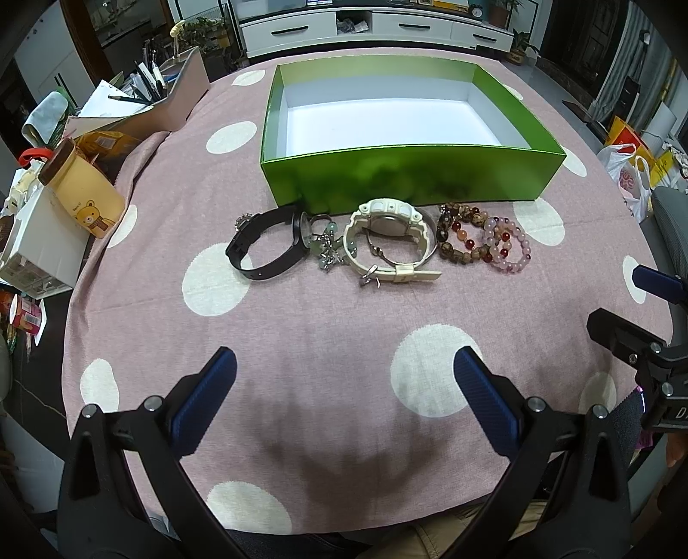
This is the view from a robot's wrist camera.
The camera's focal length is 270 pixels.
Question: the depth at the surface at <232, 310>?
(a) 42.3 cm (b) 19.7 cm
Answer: (b)

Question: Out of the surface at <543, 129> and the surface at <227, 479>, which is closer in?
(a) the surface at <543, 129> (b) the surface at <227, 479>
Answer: (b)

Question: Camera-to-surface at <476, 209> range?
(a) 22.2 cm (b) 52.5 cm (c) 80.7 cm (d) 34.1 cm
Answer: (a)

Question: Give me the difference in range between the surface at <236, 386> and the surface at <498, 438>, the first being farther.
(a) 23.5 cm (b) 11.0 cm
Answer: (b)

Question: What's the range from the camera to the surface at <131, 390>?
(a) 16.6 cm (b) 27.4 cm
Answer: (a)

